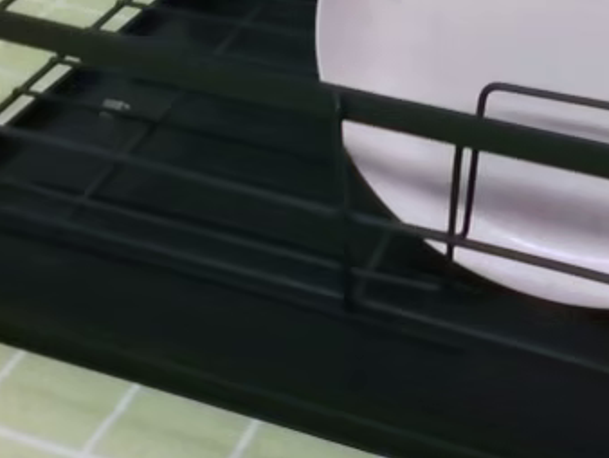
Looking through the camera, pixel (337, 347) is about 39.6 cm away.
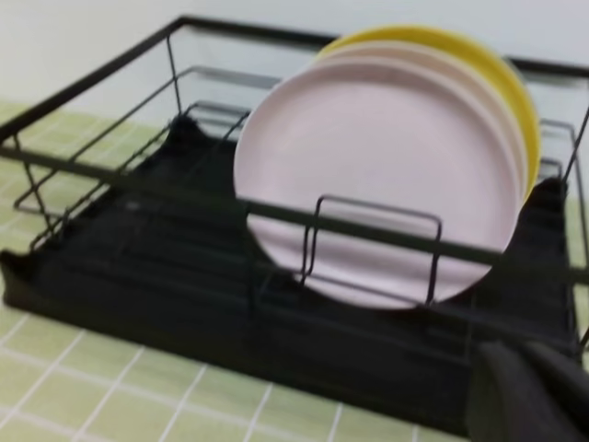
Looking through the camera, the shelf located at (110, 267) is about 44.2 cm away.
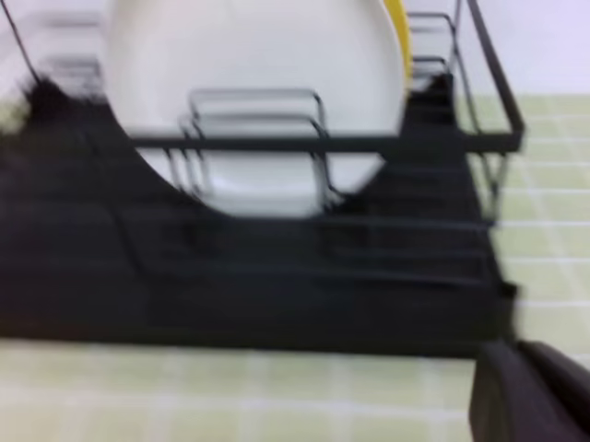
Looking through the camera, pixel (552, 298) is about 35.1 cm away.
